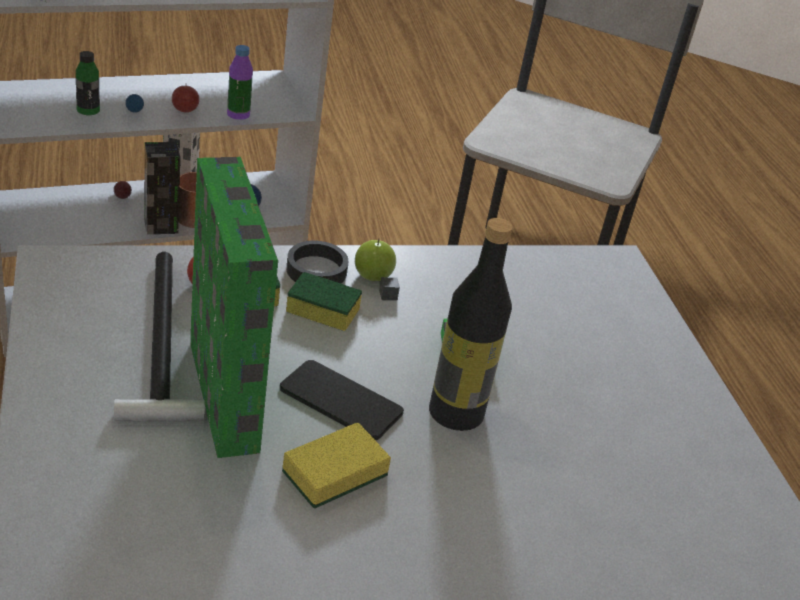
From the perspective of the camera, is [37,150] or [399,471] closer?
[399,471]

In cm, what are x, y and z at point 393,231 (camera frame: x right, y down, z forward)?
(-1.9, -20.1, 325.6)

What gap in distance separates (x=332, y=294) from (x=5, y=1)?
101.0 cm

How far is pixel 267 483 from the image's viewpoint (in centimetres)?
134.4

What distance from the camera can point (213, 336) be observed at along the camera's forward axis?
132.8 centimetres

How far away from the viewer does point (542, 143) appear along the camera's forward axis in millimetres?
2837

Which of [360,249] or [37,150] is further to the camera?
[37,150]

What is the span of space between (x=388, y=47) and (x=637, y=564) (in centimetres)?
323.8

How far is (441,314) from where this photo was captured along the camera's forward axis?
5.459 ft

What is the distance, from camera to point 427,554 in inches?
50.85

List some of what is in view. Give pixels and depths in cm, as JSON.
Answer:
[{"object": "sponge", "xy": [335, 465], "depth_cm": 133.9}, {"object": "hammer", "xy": [160, 362], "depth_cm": 145.2}]

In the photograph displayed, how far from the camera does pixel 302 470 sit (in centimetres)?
132.5

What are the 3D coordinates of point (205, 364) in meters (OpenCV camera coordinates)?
(-0.246, 0.082, 1.405)

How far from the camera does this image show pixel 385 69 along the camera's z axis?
4.119 meters

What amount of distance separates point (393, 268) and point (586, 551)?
552 mm

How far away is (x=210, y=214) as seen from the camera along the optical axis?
50.64 inches

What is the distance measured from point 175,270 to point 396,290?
0.331 meters
